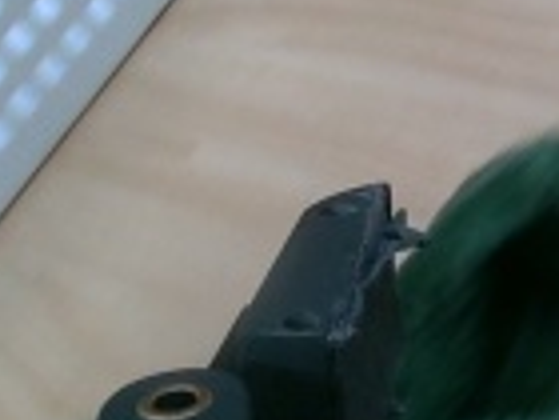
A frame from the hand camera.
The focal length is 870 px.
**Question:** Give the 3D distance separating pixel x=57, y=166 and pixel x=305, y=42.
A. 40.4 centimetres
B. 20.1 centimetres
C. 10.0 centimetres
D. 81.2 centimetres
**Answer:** C

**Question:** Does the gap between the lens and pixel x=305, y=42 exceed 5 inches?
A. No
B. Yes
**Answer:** B

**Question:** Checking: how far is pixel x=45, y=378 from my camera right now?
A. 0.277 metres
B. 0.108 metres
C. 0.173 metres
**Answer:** A

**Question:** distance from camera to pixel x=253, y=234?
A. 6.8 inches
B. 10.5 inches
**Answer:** B

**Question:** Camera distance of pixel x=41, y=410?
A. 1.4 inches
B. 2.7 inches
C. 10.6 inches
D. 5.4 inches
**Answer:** C

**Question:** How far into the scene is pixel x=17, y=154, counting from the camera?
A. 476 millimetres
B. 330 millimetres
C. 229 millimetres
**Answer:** B

